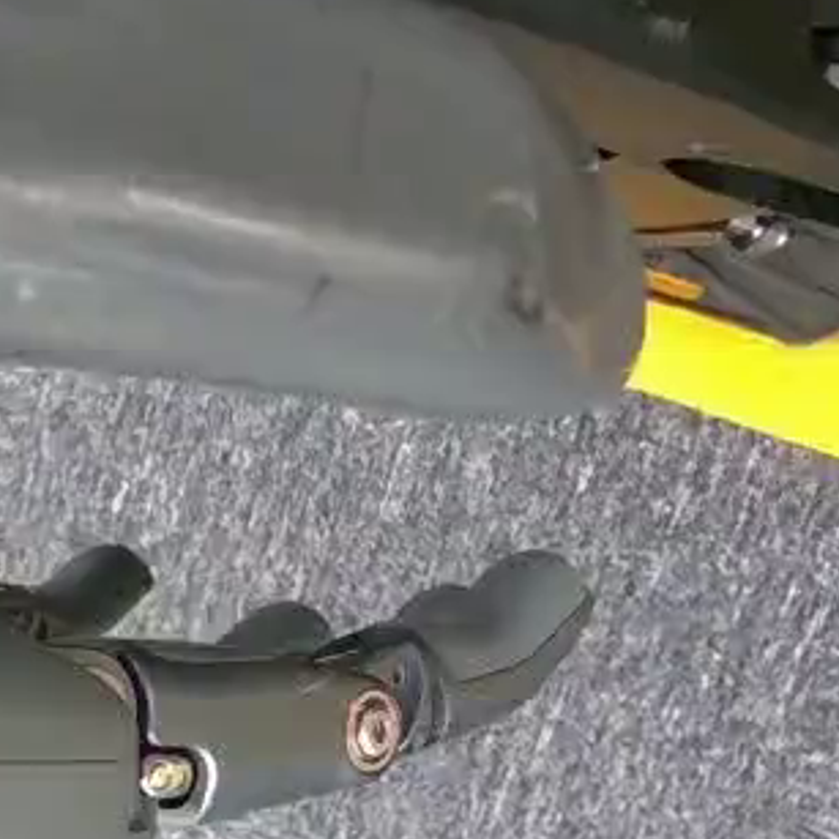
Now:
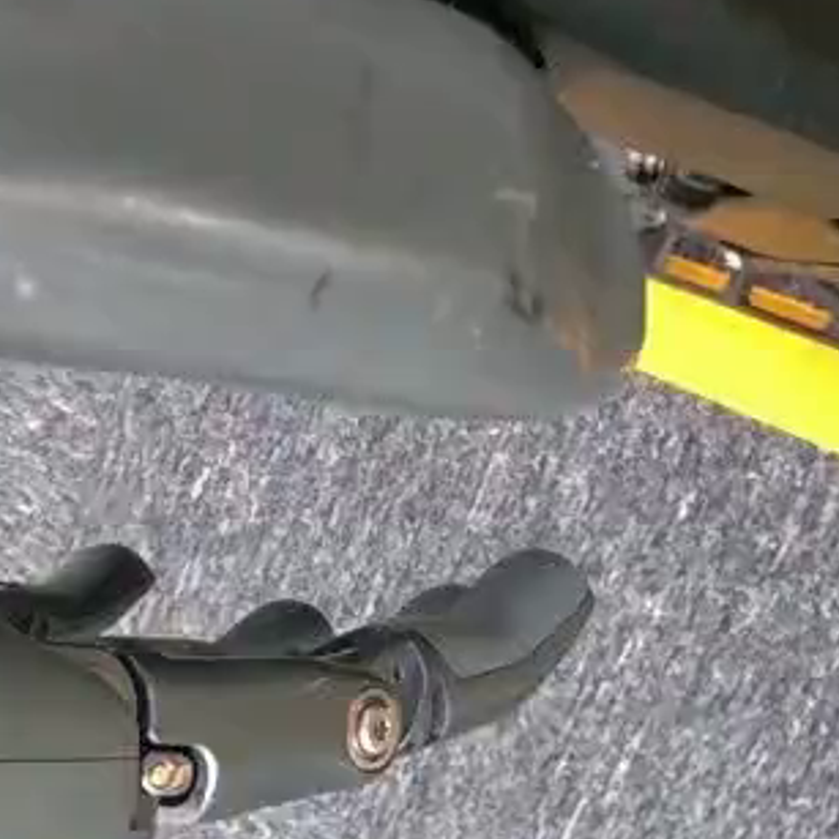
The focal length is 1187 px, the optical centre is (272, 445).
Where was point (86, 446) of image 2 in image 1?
[5, 470]
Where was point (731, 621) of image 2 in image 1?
[635, 585]
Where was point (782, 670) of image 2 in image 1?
[686, 628]
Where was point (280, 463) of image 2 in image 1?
[196, 470]
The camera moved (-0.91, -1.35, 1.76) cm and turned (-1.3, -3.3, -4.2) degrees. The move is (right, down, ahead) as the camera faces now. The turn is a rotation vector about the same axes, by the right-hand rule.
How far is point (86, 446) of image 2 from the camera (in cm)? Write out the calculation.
In image 1: (5, 470)
Lens distortion: small
Without the rotation = (5, 470) rotated by (1.3, 3.3, 4.2) degrees = (76, 426)
Shift in y = 426 - 446 = -20 px
Pixels from centre = 426 - 445 = -19 px
Depth = (focal length · move down - pixels from centre · move ahead) / shift = (1187 · (-1.35) - (-19) · 1.76) / (-20) = (-1602.45 - (-33.44)) / (-20) = -1569.01 / (-20) = 78.5 cm
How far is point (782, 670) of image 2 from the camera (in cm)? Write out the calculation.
In image 1: (686, 628)
Lens distortion: small
Without the rotation = (686, 628) rotated by (1.3, 3.3, 4.2) degrees = (749, 637)
Shift in x = 749 - 782 = -33 px
Pixels from centre = 749 - 272 = 477 px
Depth = (focal length · move right - pixels from centre · move ahead) / shift = (1187 · (-0.91) - 477 · 1.76) / (-33) = (-1080.17 - 839.52) / (-33) = -1919.69 / (-33) = 58.2 cm
